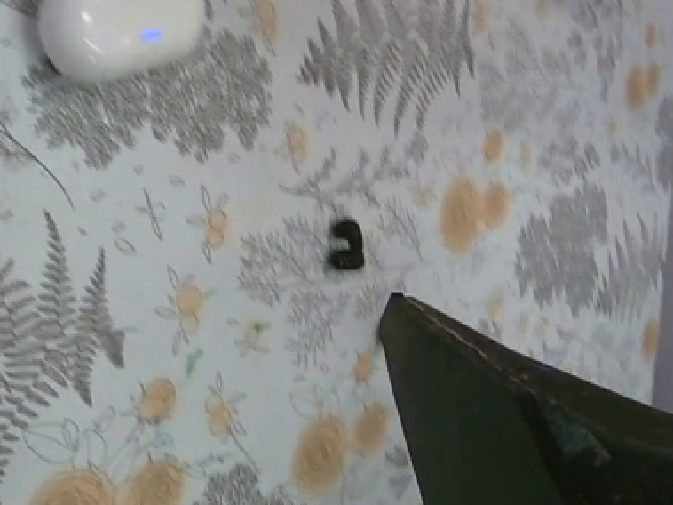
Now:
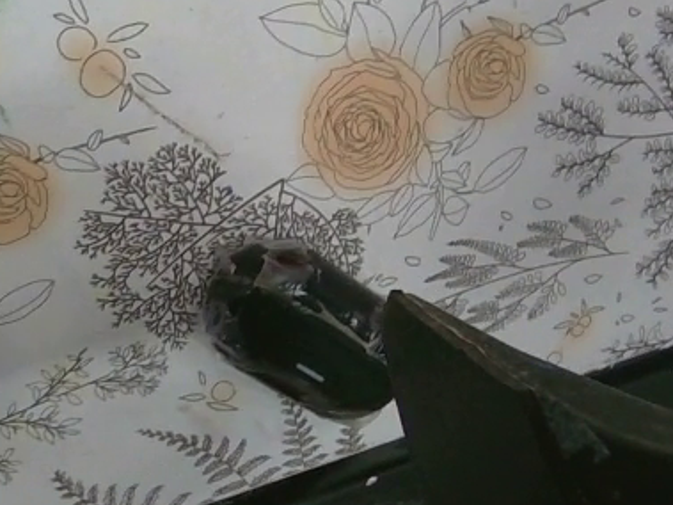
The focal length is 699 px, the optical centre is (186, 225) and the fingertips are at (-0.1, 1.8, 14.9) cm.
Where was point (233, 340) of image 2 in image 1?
out of view
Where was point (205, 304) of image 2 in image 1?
out of view
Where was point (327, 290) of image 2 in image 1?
out of view
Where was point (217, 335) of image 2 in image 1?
out of view
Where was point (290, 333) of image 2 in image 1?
out of view
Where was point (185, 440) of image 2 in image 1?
out of view
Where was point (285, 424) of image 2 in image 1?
out of view
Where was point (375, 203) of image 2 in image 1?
[317, 502]
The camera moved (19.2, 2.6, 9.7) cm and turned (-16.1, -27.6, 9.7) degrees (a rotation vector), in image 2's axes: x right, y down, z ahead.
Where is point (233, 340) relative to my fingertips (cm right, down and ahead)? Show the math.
In image 1: out of view, so can't triangulate
Estimated depth ≈ 18.6 cm
Right of the camera = (x - centre x) · depth / focal length = (233 - 186) · 18.6 / 699 = 1.3 cm
Down from the camera = (y - centre y) · depth / focal length = (340 - 225) · 18.6 / 699 = 3.1 cm
Offset = (right, down, depth) - fingertips = (1.3, 3.1, 18.6) - (-0.1, 1.8, 14.9) = (1.4, 1.3, 3.7) cm
Would the fingertips close on that exact spot? no
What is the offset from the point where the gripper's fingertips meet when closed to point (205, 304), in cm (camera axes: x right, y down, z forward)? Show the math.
In image 1: out of view, so can't triangulate
Estimated depth ≈ 19.6 cm
Right of the camera = (x - centre x) · depth / focal length = (205 - 186) · 19.6 / 699 = 0.5 cm
Down from the camera = (y - centre y) · depth / focal length = (304 - 225) · 19.6 / 699 = 2.2 cm
Offset = (right, down, depth) - fingertips = (0.5, 2.2, 19.6) - (-0.1, 1.8, 14.9) = (0.6, 0.4, 4.7) cm
Would the fingertips close on that exact spot? no
